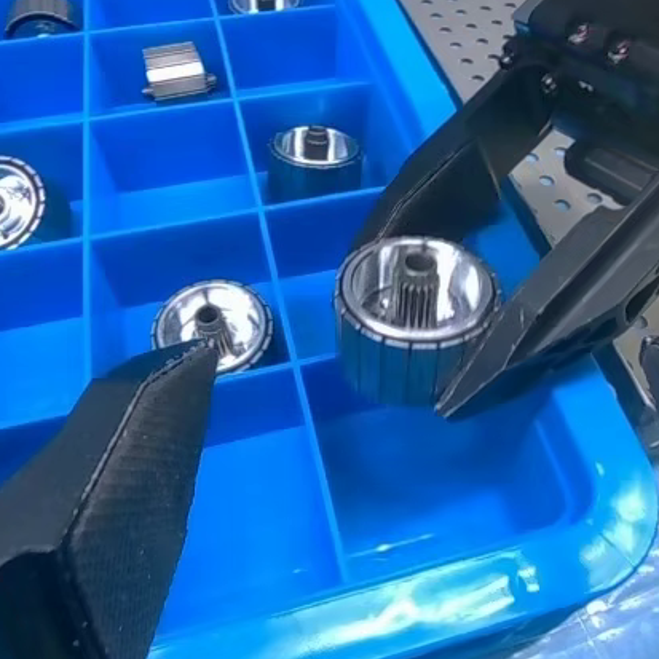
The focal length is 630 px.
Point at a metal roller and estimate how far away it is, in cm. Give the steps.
Location: (415, 297)
Opposite edges: (355, 385), (449, 243)
Size in pixels = sqrt((449 - 355)^2 + (385 - 243)^2) = 170 px
Physical size: about 3.9 cm
Distance from the camera = focal length * physical size / size in pixels = 630 * 3.9 / 170 = 14.5 cm
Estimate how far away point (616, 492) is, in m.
0.133
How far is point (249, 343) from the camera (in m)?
0.179
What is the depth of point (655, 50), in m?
0.129
